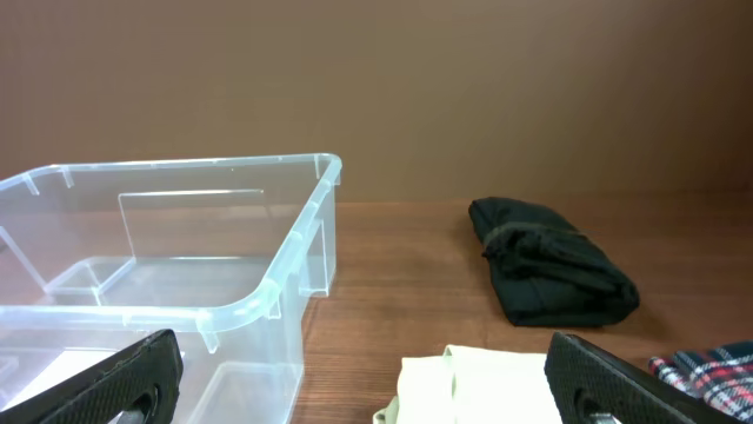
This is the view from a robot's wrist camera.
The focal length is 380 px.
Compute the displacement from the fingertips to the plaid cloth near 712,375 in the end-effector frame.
Right: 22.7 cm / down: 13.5 cm / forward: 11.5 cm

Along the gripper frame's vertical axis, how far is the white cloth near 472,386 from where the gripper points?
Down: 11.4 cm

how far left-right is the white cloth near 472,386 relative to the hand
Right: 5.7 cm

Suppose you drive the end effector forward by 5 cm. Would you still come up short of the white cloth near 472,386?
Yes

